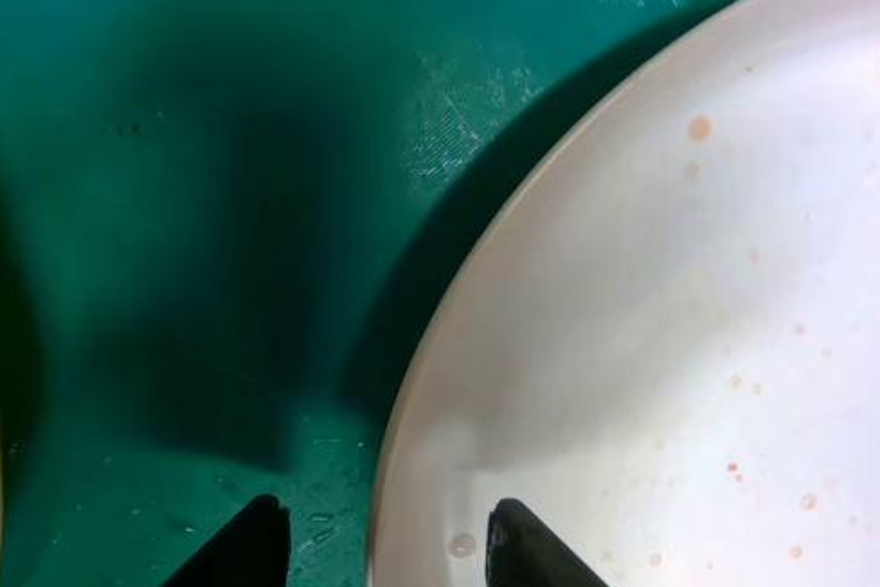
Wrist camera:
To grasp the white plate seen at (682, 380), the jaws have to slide right.
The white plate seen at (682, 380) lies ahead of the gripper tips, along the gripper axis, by 14 millimeters.
